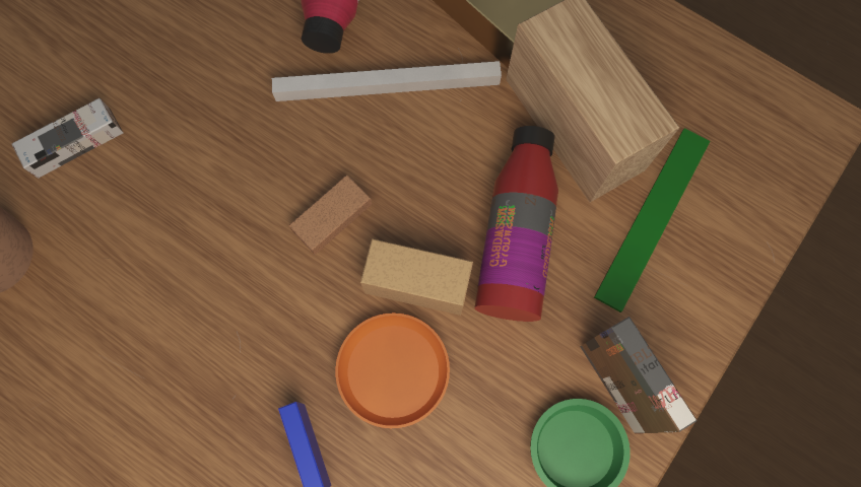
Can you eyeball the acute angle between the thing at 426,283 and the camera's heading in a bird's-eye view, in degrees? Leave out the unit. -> 78
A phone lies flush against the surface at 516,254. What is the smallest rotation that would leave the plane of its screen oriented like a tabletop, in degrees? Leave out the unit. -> 5
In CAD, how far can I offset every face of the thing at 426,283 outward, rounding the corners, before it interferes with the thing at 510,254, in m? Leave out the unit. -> 0.006
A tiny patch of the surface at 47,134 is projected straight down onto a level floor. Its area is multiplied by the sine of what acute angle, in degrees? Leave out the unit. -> 90
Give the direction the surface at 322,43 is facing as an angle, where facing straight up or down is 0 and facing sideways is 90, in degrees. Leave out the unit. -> 90
